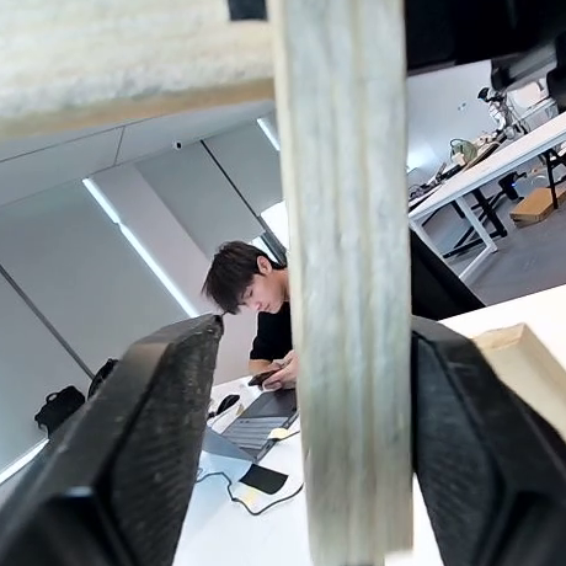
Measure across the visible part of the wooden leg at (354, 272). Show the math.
Physical size ~ 2.2 cm
Edge pixels: (291, 276), (409, 270)
Apparent size = sqrt((409 - 291)**2 + (276 - 270)**2) = 118 px
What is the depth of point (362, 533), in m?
0.08
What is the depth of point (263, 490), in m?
0.66
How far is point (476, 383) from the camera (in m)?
0.06
